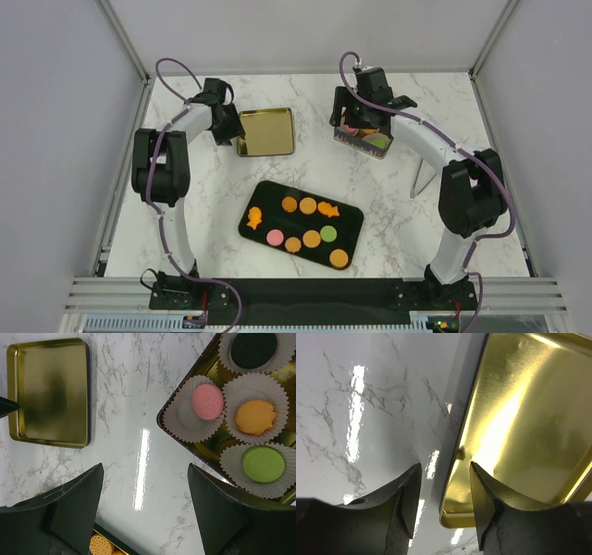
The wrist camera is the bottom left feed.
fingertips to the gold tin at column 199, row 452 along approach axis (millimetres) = 53
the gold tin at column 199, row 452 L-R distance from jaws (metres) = 0.065 to the right
